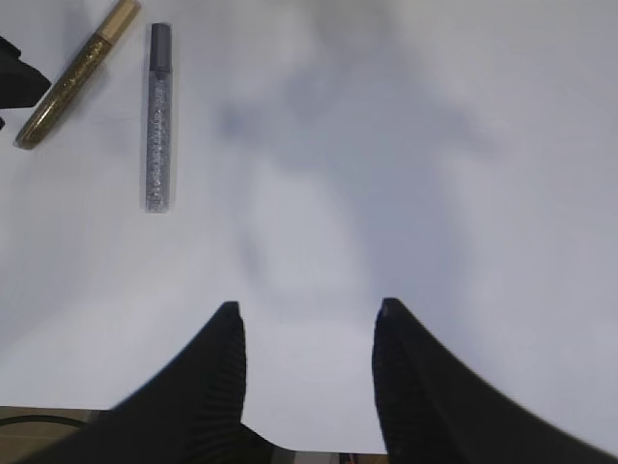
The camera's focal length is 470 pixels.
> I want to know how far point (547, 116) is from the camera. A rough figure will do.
32cm
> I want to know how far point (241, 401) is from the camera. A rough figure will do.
11cm
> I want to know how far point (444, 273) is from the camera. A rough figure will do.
33cm
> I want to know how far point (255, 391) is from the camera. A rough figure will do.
34cm
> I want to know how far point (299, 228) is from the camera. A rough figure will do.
33cm
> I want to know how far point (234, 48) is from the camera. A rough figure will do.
33cm
